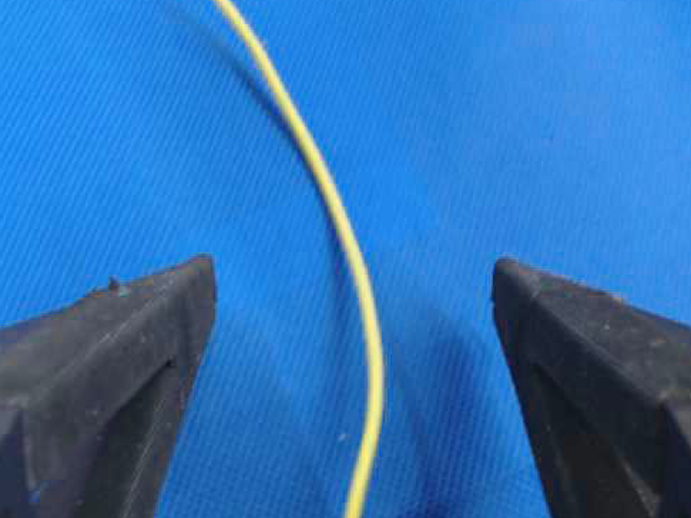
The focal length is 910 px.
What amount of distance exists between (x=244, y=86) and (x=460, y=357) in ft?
0.219

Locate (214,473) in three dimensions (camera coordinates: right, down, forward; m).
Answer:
(-0.024, 0.039, 0.163)

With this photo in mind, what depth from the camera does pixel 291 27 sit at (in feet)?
0.595

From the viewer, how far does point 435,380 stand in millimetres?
156

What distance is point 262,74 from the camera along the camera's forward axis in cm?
17.7

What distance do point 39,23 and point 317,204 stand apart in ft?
0.214

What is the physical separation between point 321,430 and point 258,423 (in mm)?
10

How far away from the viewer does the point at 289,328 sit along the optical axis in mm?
157

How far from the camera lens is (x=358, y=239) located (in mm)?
164

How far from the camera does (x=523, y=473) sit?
0.162 metres

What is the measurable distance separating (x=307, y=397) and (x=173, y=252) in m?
0.035

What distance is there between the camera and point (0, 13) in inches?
6.88

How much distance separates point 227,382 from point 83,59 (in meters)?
0.068

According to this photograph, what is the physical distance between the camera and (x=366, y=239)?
0.540ft

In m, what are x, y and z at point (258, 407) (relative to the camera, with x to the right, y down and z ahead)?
(-0.015, 0.025, 0.155)

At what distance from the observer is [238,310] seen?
164 millimetres

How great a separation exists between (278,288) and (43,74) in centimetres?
6.1

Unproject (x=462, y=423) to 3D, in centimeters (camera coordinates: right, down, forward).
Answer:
(2.0, 2.8, 15.4)
